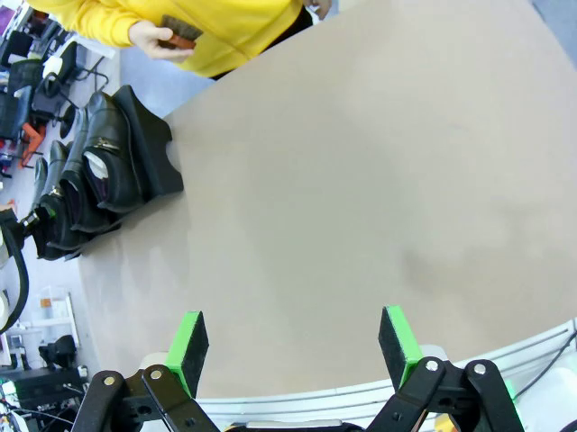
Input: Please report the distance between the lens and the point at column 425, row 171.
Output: Roughly 42.6cm.
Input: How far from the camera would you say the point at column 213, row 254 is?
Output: 57.7cm from the camera.
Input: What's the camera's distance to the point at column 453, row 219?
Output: I'd say 40.6cm.
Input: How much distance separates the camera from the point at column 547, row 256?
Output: The depth is 34.1cm.
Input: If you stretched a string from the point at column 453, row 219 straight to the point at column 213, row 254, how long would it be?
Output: My estimate is 40.1cm.
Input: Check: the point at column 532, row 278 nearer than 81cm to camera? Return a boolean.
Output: true
